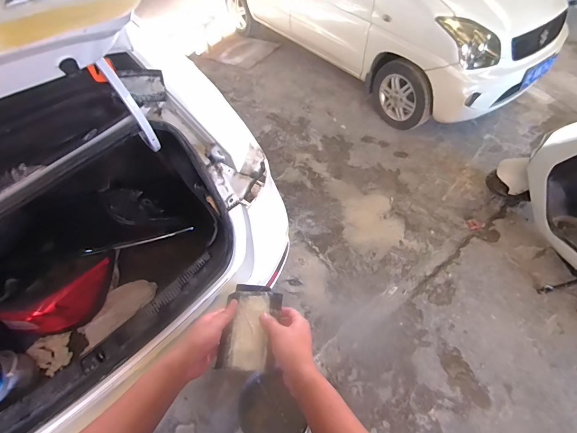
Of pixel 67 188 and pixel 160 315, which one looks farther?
pixel 67 188

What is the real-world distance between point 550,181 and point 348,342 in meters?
1.368

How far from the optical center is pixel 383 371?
1.650 metres

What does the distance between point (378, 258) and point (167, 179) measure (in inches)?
51.04

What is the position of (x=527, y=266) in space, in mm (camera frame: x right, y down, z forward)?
(1426, 301, 1951)

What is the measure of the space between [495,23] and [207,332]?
2771 mm

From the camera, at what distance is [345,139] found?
9.244 feet

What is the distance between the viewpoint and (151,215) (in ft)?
4.283

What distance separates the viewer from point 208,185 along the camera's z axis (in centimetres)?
96.4

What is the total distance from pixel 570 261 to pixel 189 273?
82.06 inches

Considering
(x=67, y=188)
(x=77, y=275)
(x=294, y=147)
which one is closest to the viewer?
(x=77, y=275)

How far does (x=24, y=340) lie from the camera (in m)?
1.181

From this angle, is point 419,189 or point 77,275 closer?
point 77,275

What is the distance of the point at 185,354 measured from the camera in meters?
0.548

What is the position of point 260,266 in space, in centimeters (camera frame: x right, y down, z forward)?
(-10.0, 18.0, 121.8)

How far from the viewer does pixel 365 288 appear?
6.338ft

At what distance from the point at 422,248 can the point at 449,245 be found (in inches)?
7.43

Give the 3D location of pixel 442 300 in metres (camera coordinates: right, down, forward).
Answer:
(0.875, 0.473, 1.866)

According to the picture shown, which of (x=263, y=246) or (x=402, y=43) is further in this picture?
(x=402, y=43)

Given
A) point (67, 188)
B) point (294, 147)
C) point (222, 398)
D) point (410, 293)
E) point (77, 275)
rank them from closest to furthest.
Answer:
point (77, 275)
point (67, 188)
point (222, 398)
point (410, 293)
point (294, 147)

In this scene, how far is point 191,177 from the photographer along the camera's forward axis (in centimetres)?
98.1

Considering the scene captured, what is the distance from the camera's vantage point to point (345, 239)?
2.105 meters

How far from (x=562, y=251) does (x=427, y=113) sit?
51.77 inches
